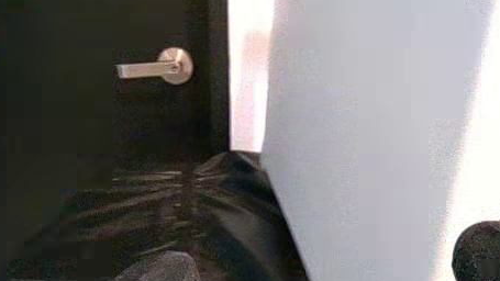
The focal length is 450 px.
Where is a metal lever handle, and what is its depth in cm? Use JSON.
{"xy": [156, 67], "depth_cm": 79.1}
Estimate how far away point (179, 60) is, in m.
0.796
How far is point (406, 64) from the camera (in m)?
0.187
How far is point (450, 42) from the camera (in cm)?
15.3
